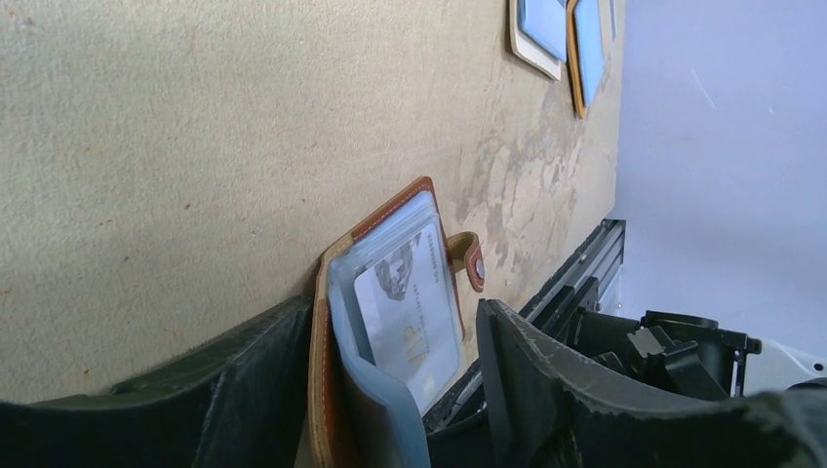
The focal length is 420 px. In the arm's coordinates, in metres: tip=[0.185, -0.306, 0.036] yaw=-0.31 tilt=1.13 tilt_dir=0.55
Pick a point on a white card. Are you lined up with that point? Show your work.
White card: pixel (400, 287)
Going straight down, the gripper lands at: (364, 300)
Error right in the picture ~ 0.023 m
Error up in the picture ~ 0.001 m
Picture right, in the arm's axes = (cos(yaw), sin(yaw)) = (cos(-0.31), sin(-0.31)) = (0.952, -0.305)
Picture up, in the arm's axes = (-sin(yaw), cos(yaw)) = (0.305, 0.952)
Move = error right * picture right + error up * picture up = 0.023 * (0.952, -0.305) + 0.001 * (0.305, 0.952) = (0.022, -0.006) m
Goal = tip + move = (0.185, -0.306) + (0.022, -0.006) = (0.207, -0.312) m
Length of the move = sqrt(0.022**2 + (-0.006)**2) = 0.023 m
Lined up (within 0.02 m)? 0.023 >= 0.02, so no
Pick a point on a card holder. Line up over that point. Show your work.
Card holder: pixel (366, 409)
Going straight down, the gripper lands at: (364, 300)
Error right in the picture ~ -0.038 m
Error up in the picture ~ -0.016 m
Picture right, in the arm's axes = (cos(yaw), sin(yaw)) = (cos(-0.31), sin(-0.31)) = (0.952, -0.305)
Picture up, in the arm's axes = (-sin(yaw), cos(yaw)) = (0.305, 0.952)
Move = error right * picture right + error up * picture up = -0.038 * (0.952, -0.305) + (-0.016) * (0.305, 0.952) = (-0.041, -0.004) m
Goal = tip + move = (0.185, -0.306) + (-0.041, -0.004) = (0.144, -0.310) m
Length of the move = sqrt((-0.041)**2 + (-0.004)**2) = 0.041 m
Already lined up (within 0.02 m)? 0.041 >= 0.02, so no
